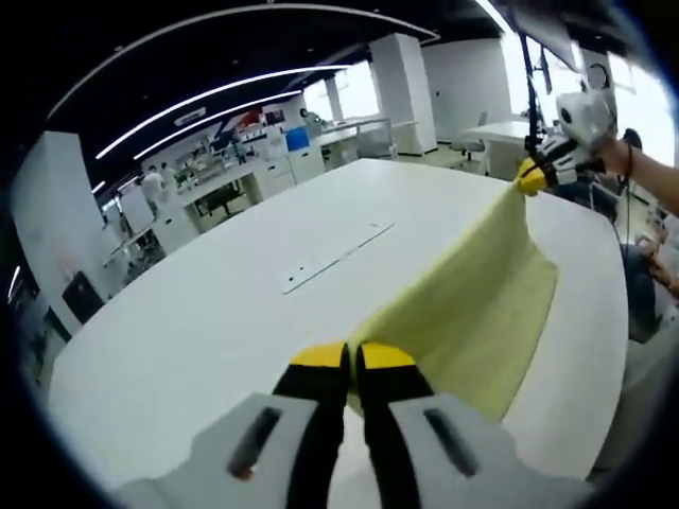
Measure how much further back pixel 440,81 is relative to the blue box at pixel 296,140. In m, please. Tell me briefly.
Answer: Roughly 1.07 m.
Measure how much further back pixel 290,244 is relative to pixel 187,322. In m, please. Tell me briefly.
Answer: Roughly 0.17 m.
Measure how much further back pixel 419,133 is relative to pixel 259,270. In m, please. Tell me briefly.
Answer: Roughly 3.05 m.
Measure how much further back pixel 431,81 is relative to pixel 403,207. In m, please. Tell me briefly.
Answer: Roughly 2.87 m.
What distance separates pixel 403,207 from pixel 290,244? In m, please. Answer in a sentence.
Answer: I'd say 0.31 m.
